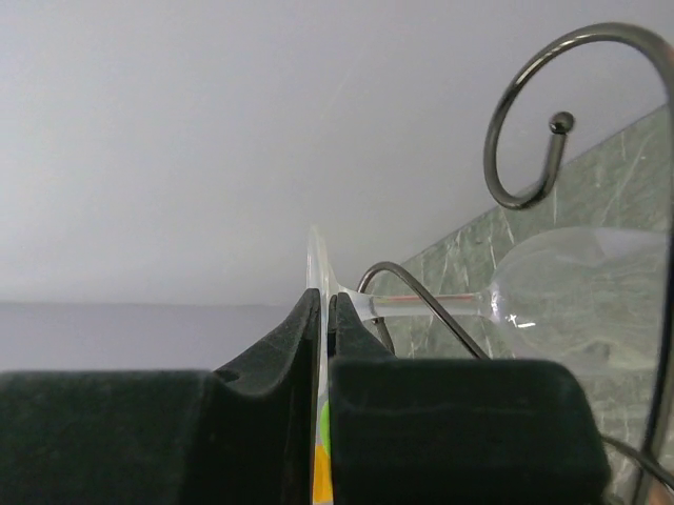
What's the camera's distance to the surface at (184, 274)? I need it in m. 0.723 meters
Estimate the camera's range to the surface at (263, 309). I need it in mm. 963 millimeters
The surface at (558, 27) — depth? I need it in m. 0.299 meters
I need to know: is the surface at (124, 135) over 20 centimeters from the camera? Yes
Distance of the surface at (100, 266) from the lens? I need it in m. 0.653 meters
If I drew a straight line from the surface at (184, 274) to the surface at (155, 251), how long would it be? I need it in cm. 11.0 centimeters
